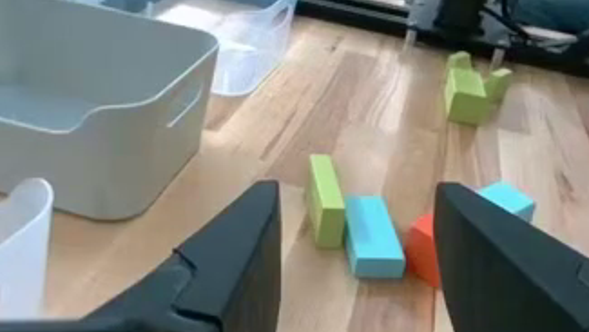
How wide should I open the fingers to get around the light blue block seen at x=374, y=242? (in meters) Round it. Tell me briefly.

Looks like 0.03m.

